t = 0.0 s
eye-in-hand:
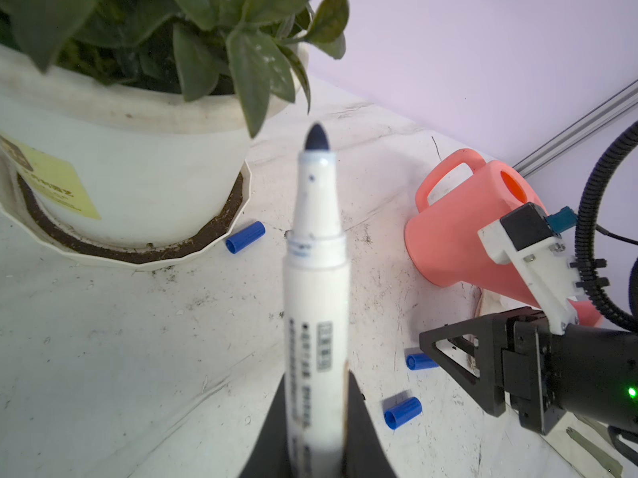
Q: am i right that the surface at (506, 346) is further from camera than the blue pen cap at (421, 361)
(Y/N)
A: N
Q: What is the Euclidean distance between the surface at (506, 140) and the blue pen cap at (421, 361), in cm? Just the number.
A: 55.6
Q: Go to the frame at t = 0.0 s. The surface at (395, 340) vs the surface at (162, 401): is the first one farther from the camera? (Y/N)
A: Y
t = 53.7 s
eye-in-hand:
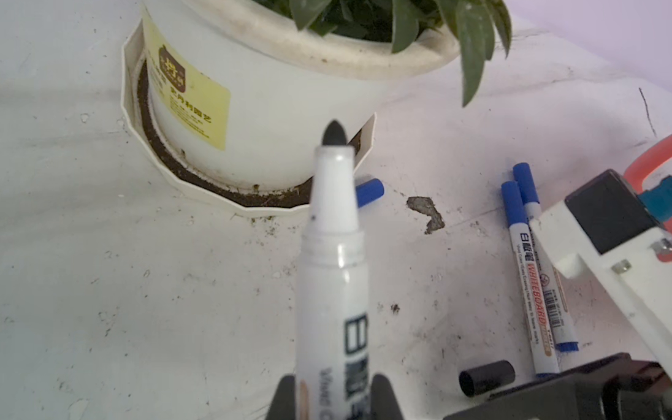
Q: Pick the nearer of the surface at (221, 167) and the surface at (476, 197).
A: surface at (221, 167)
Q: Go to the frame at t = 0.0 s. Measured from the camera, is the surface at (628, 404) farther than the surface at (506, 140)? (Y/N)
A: N
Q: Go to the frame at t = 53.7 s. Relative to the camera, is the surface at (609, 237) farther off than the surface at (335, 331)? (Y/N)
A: Y
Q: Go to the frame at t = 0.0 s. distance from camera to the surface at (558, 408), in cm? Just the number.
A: 18.8
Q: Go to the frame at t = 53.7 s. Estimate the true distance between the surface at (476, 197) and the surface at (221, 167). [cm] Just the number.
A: 20.1
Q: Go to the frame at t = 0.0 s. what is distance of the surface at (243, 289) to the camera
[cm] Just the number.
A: 22.1
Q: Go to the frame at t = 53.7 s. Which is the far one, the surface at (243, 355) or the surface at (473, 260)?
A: surface at (473, 260)
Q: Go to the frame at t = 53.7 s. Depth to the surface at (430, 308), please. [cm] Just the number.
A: 27.5
